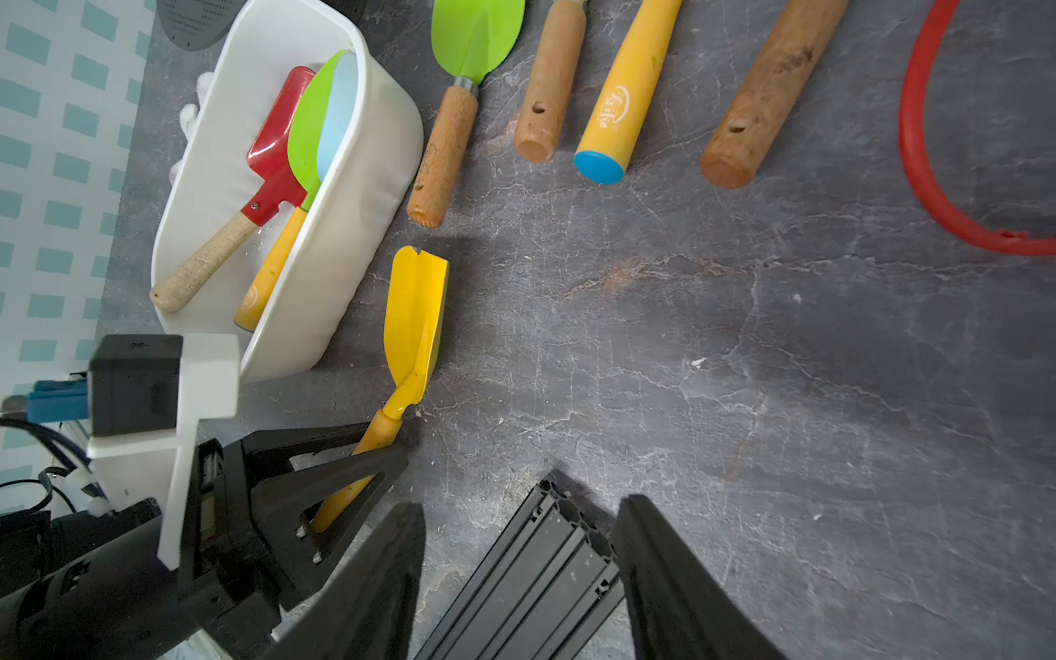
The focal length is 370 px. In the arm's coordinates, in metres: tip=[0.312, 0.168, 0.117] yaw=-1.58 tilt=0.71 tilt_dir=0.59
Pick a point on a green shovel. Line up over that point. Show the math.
Green shovel: pixel (474, 26)
Going straight down, the gripper lands at: (612, 445)
Gap right in the image ≈ -0.082 m
Gap up in the image ≈ 0.243 m
Image right, in the arm's axes = (cos(yaw), sin(yaw)) = (cos(-1.58), sin(-1.58)) = (-0.009, -1.000)
Image up, in the arm's axes = (-sin(yaw), cos(yaw)) = (1.000, -0.009)
Move = gap right · image right + gap up · image up = -0.082 · (-0.009, -1.000) + 0.243 · (1.000, -0.009) = (0.244, 0.080) m
Target = tip + move = (0.312, 0.168) + (0.244, 0.080) = (0.556, 0.248) m
Distance to move = √(0.244² + 0.080²) = 0.257 m
Already lined up (within 0.02 m)? 0.257 ≥ 0.02, so no
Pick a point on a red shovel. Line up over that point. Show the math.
Red shovel: pixel (174, 292)
Going straight down, the gripper lands at: (612, 445)
Gap right in the image ≈ -0.325 m
Gap up in the image ≈ 0.088 m
Image right, in the arm's axes = (cos(yaw), sin(yaw)) = (cos(-1.58), sin(-1.58)) = (-0.009, -1.000)
Image up, in the arm's axes = (-sin(yaw), cos(yaw)) = (1.000, -0.009)
Move = gap right · image right + gap up · image up = -0.325 · (-0.009, -1.000) + 0.088 · (1.000, -0.009) = (0.091, 0.324) m
Target = tip + move = (0.312, 0.168) + (0.091, 0.324) = (0.403, 0.492) m
Distance to move = √(0.091² + 0.324²) = 0.337 m
Already lined up (within 0.02 m)? 0.337 ≥ 0.02, so no
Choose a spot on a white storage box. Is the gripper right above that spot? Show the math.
White storage box: pixel (284, 35)
Going straight down, the gripper lands at: (612, 445)
Gap right in the image ≈ -0.221 m
Gap up in the image ≈ 0.259 m
Image right, in the arm's axes = (cos(yaw), sin(yaw)) = (cos(-1.58), sin(-1.58)) = (-0.009, -1.000)
Image up, in the arm's axes = (-sin(yaw), cos(yaw)) = (1.000, -0.009)
Move = gap right · image right + gap up · image up = -0.221 · (-0.009, -1.000) + 0.259 · (1.000, -0.009) = (0.261, 0.219) m
Target = tip + move = (0.312, 0.168) + (0.261, 0.219) = (0.573, 0.387) m
Distance to move = √(0.261² + 0.219²) = 0.341 m
Lined up (within 0.02 m)? 0.341 ≥ 0.02, so no
